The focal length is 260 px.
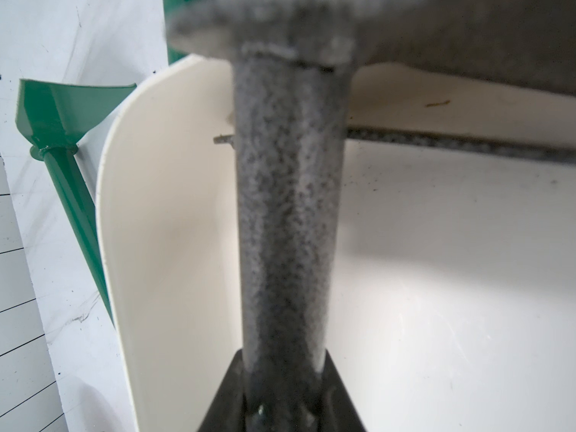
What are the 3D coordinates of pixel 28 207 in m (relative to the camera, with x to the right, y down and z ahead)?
(-0.338, -0.010, 0.328)

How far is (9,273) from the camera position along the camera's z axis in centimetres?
37.5

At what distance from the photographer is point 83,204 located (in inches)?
8.89

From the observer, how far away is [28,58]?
0.875ft

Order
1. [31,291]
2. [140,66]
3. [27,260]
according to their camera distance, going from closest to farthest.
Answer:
1. [140,66]
2. [27,260]
3. [31,291]

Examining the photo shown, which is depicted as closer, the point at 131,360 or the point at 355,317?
the point at 131,360

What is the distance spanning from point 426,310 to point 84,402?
0.443m

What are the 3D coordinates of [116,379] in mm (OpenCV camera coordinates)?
(-191, 169, 282)

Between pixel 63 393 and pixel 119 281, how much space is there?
1.456 feet

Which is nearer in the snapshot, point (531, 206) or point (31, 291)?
point (531, 206)

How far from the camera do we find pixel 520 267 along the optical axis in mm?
100

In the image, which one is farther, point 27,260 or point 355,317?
point 27,260

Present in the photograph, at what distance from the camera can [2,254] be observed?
369 mm

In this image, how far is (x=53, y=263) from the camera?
0.315 metres

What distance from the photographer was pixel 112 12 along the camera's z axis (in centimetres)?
19.2

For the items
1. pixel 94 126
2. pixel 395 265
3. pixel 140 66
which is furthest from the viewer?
pixel 94 126

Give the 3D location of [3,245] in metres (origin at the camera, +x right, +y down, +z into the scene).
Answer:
(-0.418, 0.041, 0.370)

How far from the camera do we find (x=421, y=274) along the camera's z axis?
117mm

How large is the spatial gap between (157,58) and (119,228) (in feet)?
0.462

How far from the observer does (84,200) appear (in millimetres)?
227

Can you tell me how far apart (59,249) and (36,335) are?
0.705ft

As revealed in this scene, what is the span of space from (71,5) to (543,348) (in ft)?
1.225
